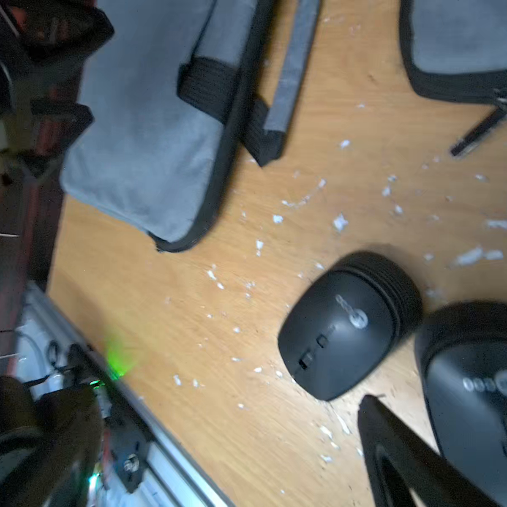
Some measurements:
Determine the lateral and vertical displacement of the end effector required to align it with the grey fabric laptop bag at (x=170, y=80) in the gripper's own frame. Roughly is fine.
47 mm to the left and 104 mm up
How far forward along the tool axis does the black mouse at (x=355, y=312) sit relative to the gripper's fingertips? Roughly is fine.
~66 mm
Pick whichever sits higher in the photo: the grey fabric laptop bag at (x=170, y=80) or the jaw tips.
the grey fabric laptop bag at (x=170, y=80)
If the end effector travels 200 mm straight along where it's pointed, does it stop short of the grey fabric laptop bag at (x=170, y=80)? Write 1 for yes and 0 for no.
1
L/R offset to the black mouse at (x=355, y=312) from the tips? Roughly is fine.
76 mm to the right
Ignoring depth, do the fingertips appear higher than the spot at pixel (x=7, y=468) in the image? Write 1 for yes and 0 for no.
1
